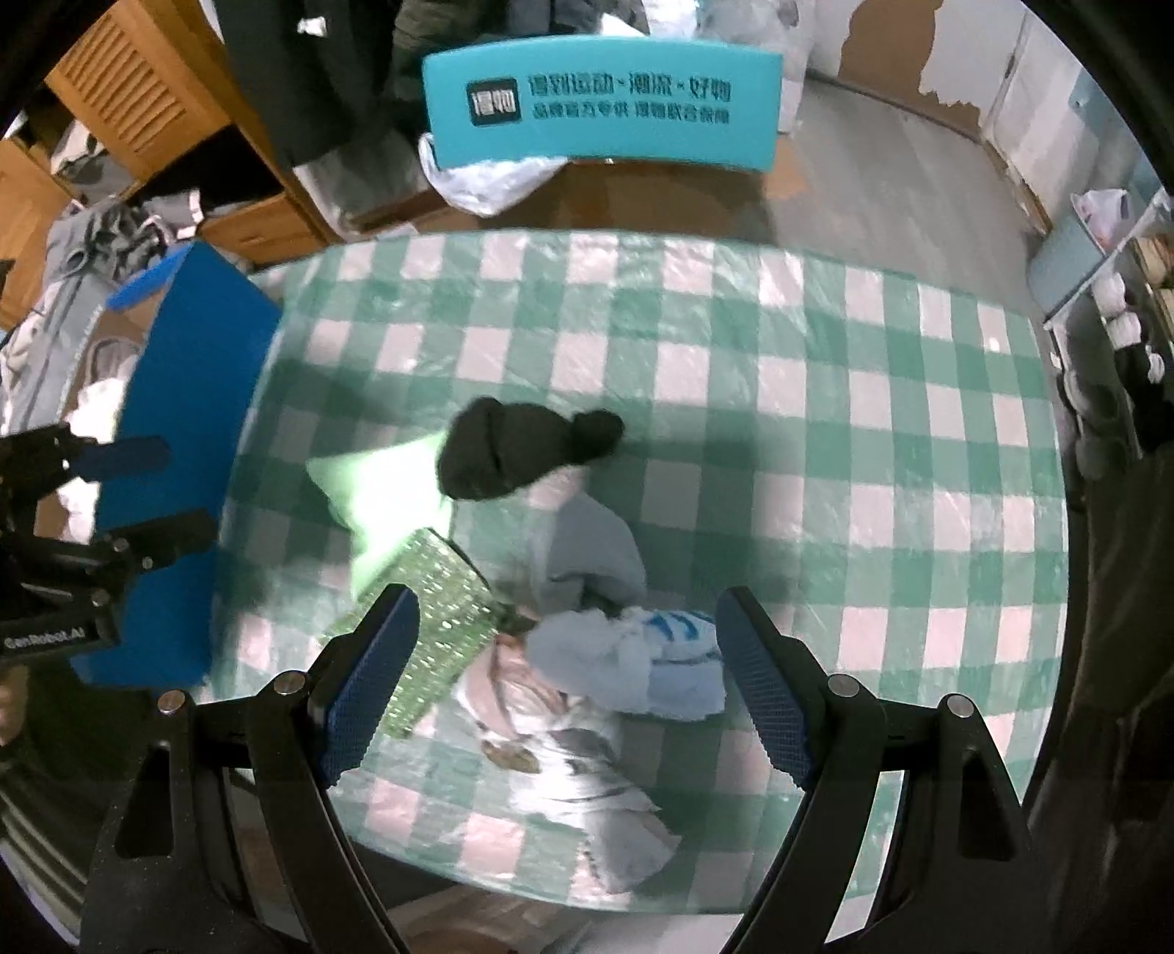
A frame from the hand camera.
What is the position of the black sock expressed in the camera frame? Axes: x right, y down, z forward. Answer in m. (-0.021, -0.010, 0.216)
